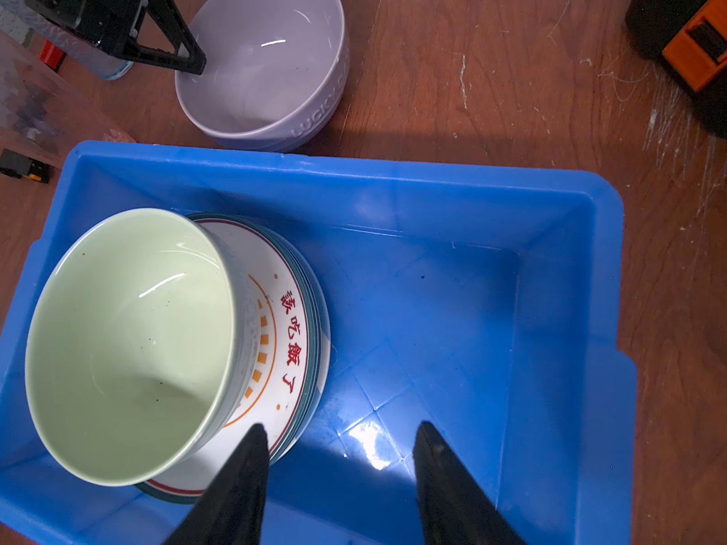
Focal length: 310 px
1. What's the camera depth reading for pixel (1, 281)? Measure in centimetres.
34.1 cm
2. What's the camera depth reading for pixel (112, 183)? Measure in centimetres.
24.2 cm
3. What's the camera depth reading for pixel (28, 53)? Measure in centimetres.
22.8 cm
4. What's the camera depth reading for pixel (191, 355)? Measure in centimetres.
23.4 cm
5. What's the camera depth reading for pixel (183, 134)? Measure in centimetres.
32.7 cm
